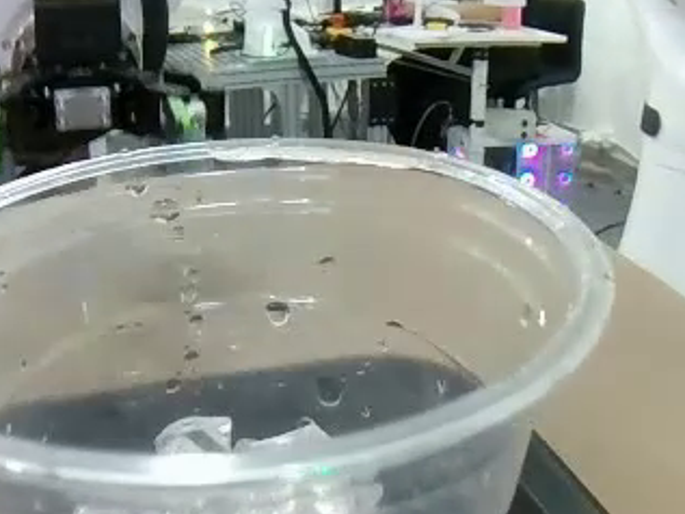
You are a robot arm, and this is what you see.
Which is farther away in this picture, the point at (627, 329) or the cup at (236, 465)?
Answer:
Probably the point at (627, 329).
camera to the point at (392, 499) distance pls
Give it in m. Roughly is fine.
Answer:
About 0.08 meters from the camera.
I'm wondering how far the cup at (236, 465) is from the point at (392, 499). Give it in m. Roughly is fine.
Answer:
They're about 0.02 meters apart.
Need the farther of the point at (113, 195) and the point at (275, 42) from the camera.
Answer:
It's the point at (275, 42).
